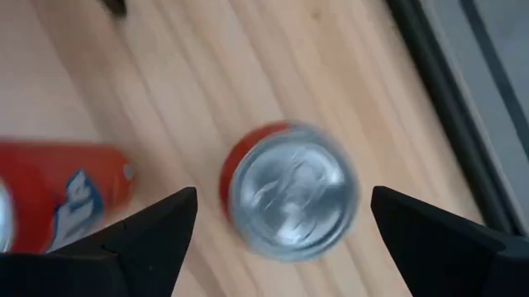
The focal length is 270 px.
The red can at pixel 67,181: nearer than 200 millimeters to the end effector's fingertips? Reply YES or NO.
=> YES.
